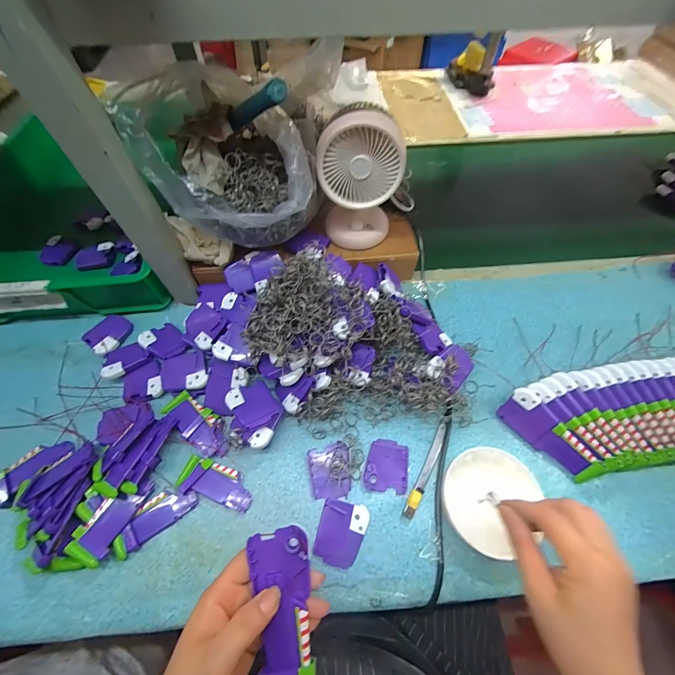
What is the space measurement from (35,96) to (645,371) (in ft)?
2.275

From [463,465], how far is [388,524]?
0.361 ft

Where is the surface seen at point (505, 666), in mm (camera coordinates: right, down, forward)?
(217, 425, 402)

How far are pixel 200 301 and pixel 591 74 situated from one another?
52.15 inches

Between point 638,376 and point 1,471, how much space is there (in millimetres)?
807

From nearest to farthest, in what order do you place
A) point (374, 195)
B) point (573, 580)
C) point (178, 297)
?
point (573, 580) → point (374, 195) → point (178, 297)

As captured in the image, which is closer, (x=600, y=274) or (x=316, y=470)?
(x=316, y=470)

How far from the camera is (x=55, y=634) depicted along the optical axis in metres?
0.311

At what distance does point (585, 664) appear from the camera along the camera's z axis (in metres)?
0.203

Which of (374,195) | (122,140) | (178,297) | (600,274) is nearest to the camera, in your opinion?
(122,140)

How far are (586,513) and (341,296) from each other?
301 millimetres

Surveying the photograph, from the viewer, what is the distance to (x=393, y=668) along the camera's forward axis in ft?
1.067

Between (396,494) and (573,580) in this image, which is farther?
(396,494)

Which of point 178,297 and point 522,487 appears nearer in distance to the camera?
point 522,487

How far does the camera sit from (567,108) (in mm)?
829

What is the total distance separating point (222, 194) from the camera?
39.3 centimetres

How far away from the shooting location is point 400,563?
0.334 metres

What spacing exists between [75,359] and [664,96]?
58.84 inches

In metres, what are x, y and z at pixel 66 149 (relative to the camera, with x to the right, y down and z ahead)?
(-0.251, -0.174, 0.288)

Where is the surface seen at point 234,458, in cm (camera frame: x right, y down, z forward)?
(-12.8, 15.1, 38.7)

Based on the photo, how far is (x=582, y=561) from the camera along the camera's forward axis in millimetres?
218

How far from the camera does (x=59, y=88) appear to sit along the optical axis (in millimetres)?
251

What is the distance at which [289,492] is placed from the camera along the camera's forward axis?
1.214 feet
